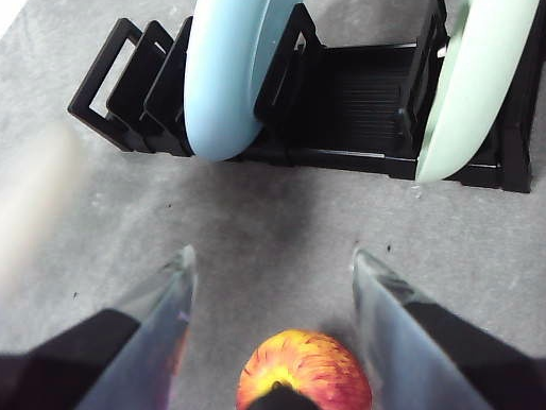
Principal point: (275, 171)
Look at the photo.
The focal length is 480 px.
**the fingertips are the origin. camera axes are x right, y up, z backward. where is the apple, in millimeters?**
(16, -76, -123)

